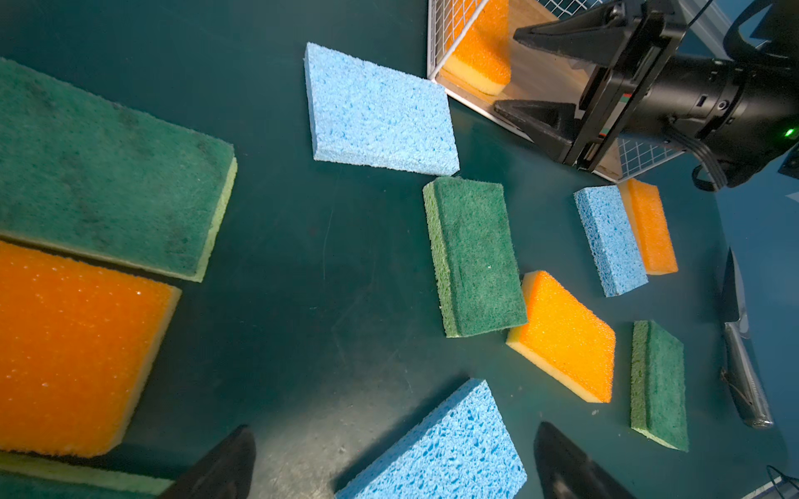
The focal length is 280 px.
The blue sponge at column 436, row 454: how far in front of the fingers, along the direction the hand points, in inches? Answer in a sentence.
In the pointing direction, the distance still to close between the jaws and the blue sponge at column 436, row 454 is 1.7 in.
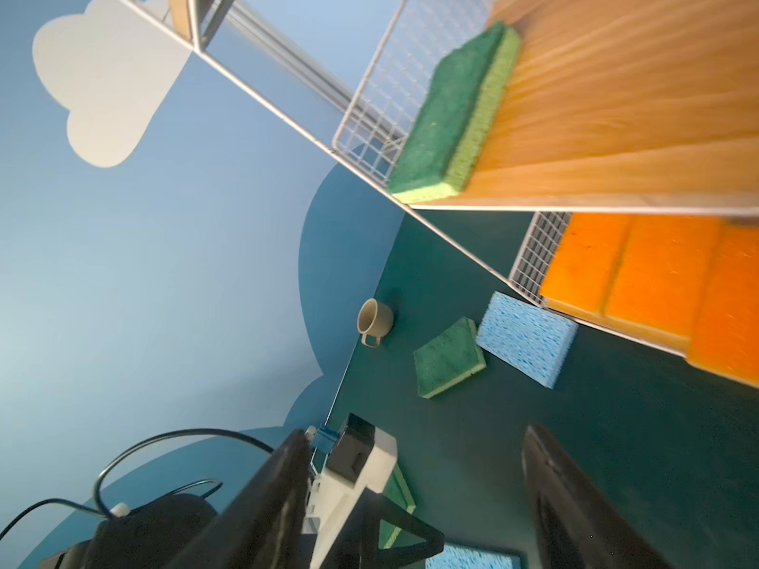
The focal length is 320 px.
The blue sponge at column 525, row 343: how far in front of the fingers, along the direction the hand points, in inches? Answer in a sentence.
In the pointing direction, the distance still to close between the jaws and the blue sponge at column 525, row 343 is 9.9 in.
